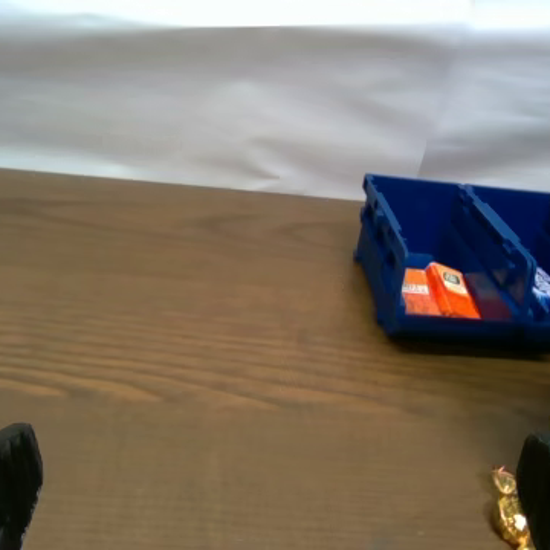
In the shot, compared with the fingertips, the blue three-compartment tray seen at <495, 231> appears higher.
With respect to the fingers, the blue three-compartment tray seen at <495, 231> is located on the right.
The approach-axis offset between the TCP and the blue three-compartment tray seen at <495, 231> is 31.2 cm.
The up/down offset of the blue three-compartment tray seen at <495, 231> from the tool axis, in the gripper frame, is 7.1 cm down.
